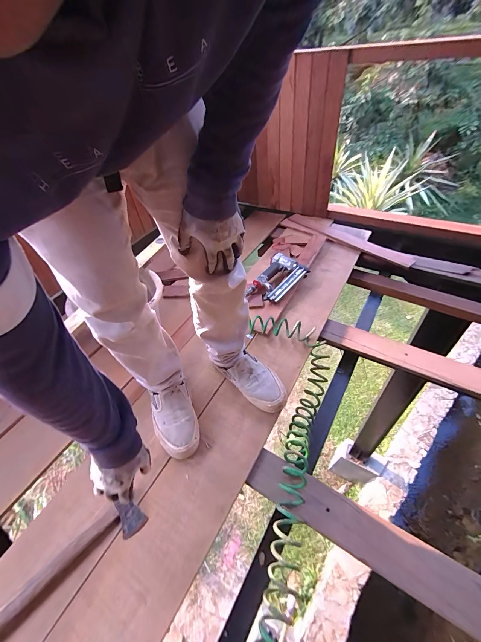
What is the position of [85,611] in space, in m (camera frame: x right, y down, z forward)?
(-0.296, 0.553, 0.527)

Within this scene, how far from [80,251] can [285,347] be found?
0.658m

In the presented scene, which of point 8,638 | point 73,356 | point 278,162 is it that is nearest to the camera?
point 73,356

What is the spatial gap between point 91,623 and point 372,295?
1271mm

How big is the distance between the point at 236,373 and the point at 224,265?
329mm

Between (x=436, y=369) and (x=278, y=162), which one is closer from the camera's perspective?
(x=436, y=369)

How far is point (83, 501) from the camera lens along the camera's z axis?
0.634m

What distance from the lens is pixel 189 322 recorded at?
42.44 inches

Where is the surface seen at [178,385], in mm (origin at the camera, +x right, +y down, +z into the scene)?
(-164, 172, 738)

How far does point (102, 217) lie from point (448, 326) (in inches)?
72.79

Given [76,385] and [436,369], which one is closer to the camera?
[76,385]

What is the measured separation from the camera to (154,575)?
1.810 feet

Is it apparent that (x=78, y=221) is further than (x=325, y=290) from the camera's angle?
No

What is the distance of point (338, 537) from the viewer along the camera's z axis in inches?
22.81

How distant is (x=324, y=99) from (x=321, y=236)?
0.545 meters

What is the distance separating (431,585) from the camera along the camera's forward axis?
1.708 feet

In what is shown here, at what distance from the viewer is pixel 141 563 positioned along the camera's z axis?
0.565 metres

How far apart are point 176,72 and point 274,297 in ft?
2.652

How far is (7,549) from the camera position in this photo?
61.2 centimetres

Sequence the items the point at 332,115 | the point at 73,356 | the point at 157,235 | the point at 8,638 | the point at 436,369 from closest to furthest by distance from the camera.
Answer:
the point at 73,356 → the point at 8,638 → the point at 436,369 → the point at 157,235 → the point at 332,115

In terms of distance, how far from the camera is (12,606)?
0.539 meters

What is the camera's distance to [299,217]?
1502mm

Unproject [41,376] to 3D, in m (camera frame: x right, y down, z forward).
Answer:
(-0.223, 0.063, 0.311)
